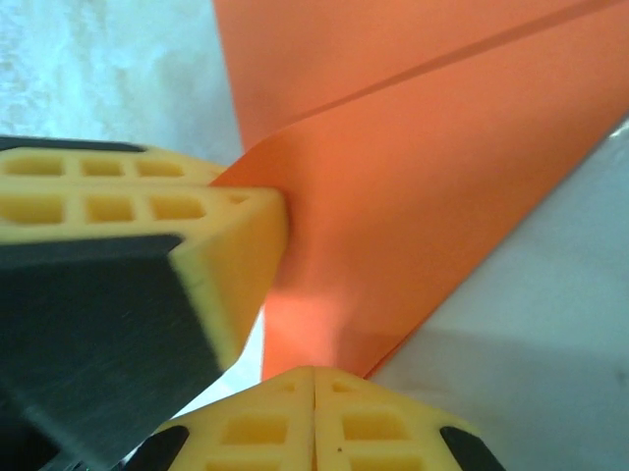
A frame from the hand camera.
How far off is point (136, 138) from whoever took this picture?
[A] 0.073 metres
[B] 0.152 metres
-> B
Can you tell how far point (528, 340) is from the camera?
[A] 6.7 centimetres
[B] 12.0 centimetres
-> A
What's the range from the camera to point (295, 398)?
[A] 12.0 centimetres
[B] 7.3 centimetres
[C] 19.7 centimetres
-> B
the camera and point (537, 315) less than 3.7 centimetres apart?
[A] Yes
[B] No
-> B
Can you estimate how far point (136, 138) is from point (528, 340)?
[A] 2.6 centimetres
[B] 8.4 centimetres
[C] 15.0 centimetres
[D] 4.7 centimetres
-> C
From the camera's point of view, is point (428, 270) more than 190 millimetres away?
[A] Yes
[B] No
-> B
